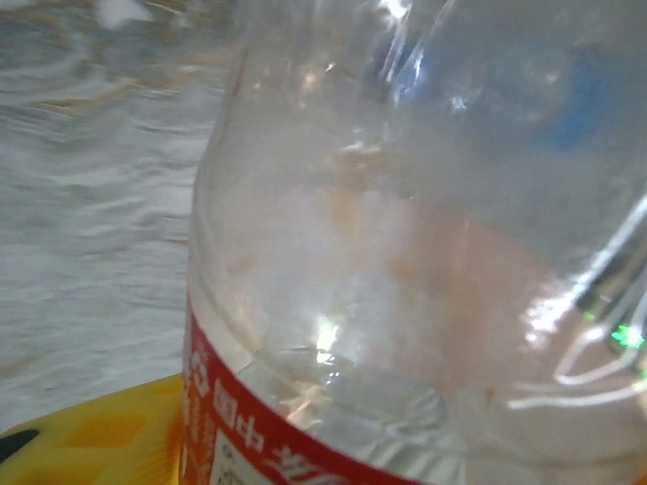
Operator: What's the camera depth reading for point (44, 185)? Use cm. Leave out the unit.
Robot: 17.1
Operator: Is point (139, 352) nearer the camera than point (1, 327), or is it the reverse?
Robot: point (1, 327)
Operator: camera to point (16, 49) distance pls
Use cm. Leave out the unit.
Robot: 16.4
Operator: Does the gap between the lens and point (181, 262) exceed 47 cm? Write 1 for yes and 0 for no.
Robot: 0
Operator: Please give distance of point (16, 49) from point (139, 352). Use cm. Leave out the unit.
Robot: 14.3
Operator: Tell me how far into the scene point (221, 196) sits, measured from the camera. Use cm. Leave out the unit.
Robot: 21.2
